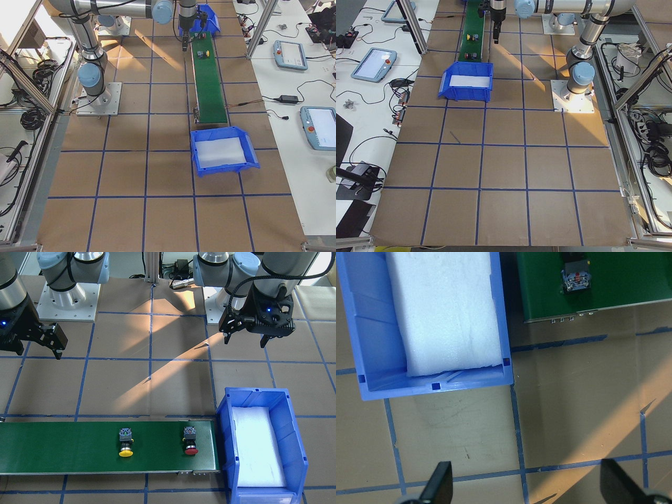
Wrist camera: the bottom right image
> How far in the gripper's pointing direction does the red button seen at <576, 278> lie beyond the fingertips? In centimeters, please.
Approximately 21.7cm.
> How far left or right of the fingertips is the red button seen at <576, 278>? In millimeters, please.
91mm to the right.
